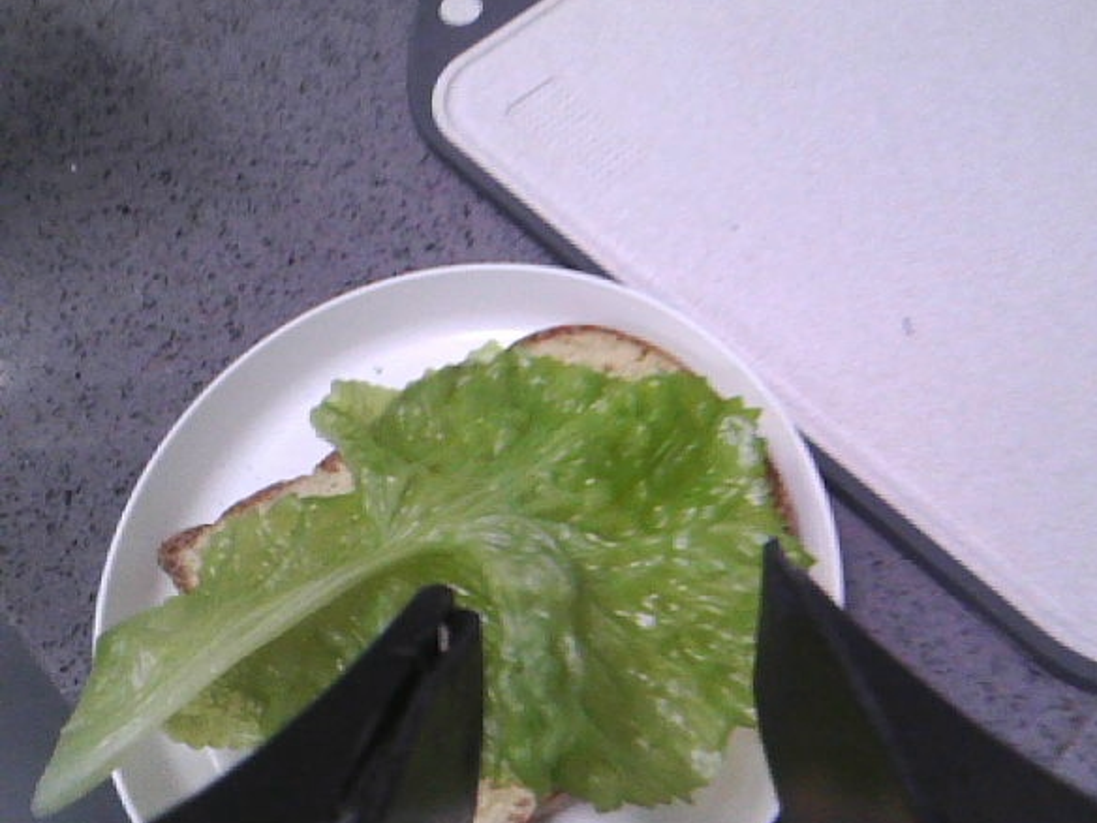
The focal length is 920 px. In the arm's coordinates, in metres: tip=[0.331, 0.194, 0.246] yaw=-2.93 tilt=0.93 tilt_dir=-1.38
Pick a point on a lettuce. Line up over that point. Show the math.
Lettuce: pixel (590, 508)
Spot straight below the gripper: (613, 770)
Error right in the image ≈ -0.004 m
Error up in the image ≈ 0.059 m
Image right, in the arm's axes = (cos(yaw), sin(yaw)) = (cos(-2.93), sin(-2.93)) = (-0.978, -0.210)
Image up, in the arm's axes = (-sin(yaw), cos(yaw)) = (0.210, -0.978)
Move = error right · image right + error up · image up = -0.004 · (-0.978, -0.210) + 0.059 · (0.210, -0.978) = (0.016, -0.057) m
Goal = tip + move = (0.331, 0.194) + (0.016, -0.057) = (0.347, 0.137) m
Distance to move = √(0.016² + (-0.057)²) = 0.059 m
Lined up before moving (within 0.02 m)? 0.059 ≥ 0.02, so no
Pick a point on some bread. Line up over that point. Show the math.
Bread: pixel (511, 810)
Spot straight below the gripper: (613, 770)
Error right in the image ≈ -0.022 m
Error up in the image ≈ -0.002 m
Image right, in the arm's axes = (cos(yaw), sin(yaw)) = (cos(-2.93), sin(-2.93)) = (-0.978, -0.210)
Image up, in the arm's axes = (-sin(yaw), cos(yaw)) = (0.210, -0.978)
Move = error right · image right + error up · image up = -0.022 · (-0.978, -0.210) + (-0.002) · (0.210, -0.978) = (0.021, 0.007) m
Goal = tip + move = (0.331, 0.194) + (0.021, 0.007) = (0.352, 0.201) m
Distance to move = √(0.021² + 0.007²) = 0.022 m
Lined up before moving (within 0.02 m)? 0.022 ≥ 0.02, so no
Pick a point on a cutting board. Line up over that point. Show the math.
Cutting board: pixel (915, 181)
Spot straight below the gripper: (613, 770)
Error right in the image ≈ 0.108 m
Error up in the image ≈ 0.194 m
Image right, in the arm's axes = (cos(yaw), sin(yaw)) = (cos(-2.93), sin(-2.93)) = (-0.978, -0.210)
Image up, in the arm's axes = (-sin(yaw), cos(yaw)) = (0.210, -0.978)
Move = error right · image right + error up · image up = 0.108 · (-0.978, -0.210) + 0.194 · (0.210, -0.978) = (-0.065, -0.212) m
Goal = tip + move = (0.331, 0.194) + (-0.065, -0.212) = (0.266, -0.018) m
Distance to move = √((-0.065)² + (-0.212)²) = 0.222 m
Lined up before moving (within 0.02 m)? 0.222 ≥ 0.02, so no
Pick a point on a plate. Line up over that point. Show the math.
Plate: pixel (245, 434)
Spot straight below the gripper: (613, 770)
Error right in the image ≈ -0.102 m
Error up in the image ≈ 0.098 m
Image right, in the arm's axes = (cos(yaw), sin(yaw)) = (cos(-2.93), sin(-2.93)) = (-0.978, -0.210)
Image up, in the arm's axes = (-sin(yaw), cos(yaw)) = (0.210, -0.978)
Move = error right · image right + error up · image up = -0.102 · (-0.978, -0.210) + 0.098 · (0.210, -0.978) = (0.120, -0.074) m
Goal = tip + move = (0.331, 0.194) + (0.120, -0.074) = (0.451, 0.120) m
Distance to move = √(0.120² + (-0.074)²) = 0.141 m
Lined up before moving (within 0.02 m)? 0.141 ≥ 0.02, so no
